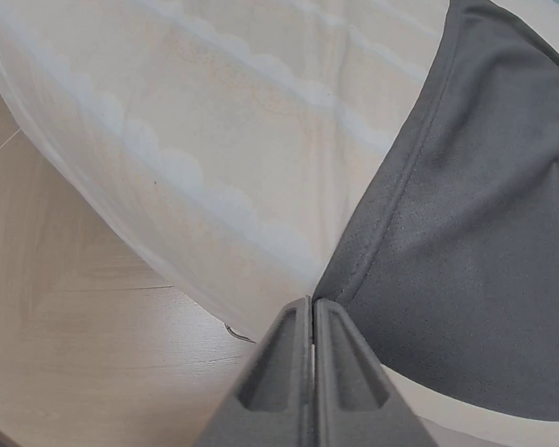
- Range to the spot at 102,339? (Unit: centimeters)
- I'd estimate 45.6 cm.
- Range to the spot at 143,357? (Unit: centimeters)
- I'd estimate 46.3 cm.
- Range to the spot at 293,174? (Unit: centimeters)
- I'd estimate 12.2 cm.
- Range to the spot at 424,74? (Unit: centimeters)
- I'd estimate 15.7 cm.
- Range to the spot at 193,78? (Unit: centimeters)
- I'd estimate 12.9 cm.
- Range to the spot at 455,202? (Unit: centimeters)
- I'd estimate 11.8 cm.
